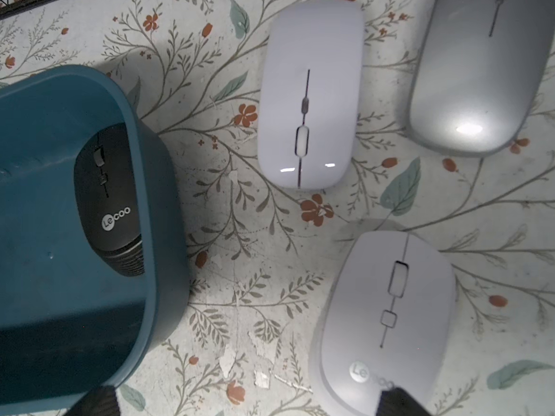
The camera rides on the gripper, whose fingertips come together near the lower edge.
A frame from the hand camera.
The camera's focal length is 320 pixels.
The lateral correction needed for the black mouse at 104,173 is to the left.
The fingertips would draw level with the grey mouse at 487,44 after a forward move of twelve centimetres.
To be level with the black mouse at 104,173, the gripper must still advance thirteen centimetres.
Compared with the fingertips, the grey mouse at 487,44 sits off to the side by twelve centimetres to the right.
Per the wrist feed, pointing the jaws at the black mouse at 104,173 needs a move up.
